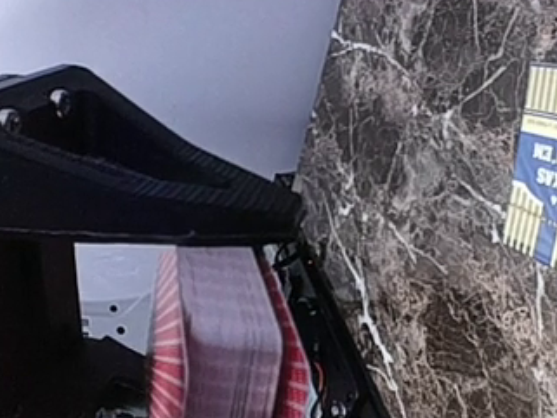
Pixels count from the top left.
how far away is the surface at (132,235) from the camera in this shot
a. 0.211 m
b. 0.110 m
b.
camera to the surface at (535,398) distance pls
a. 0.273 m
b. 0.533 m
a.
Give the depth of the surface at (229,391) relative to the camera.
a. 0.180 m
b. 0.089 m
c. 0.044 m
d. 0.022 m
b.
Depth reading at the surface at (252,354)?
a. 0.088 m
b. 0.058 m
a.
I want to know how far the surface at (375,6) is from the camera.
a. 0.463 m
b. 0.313 m
a.
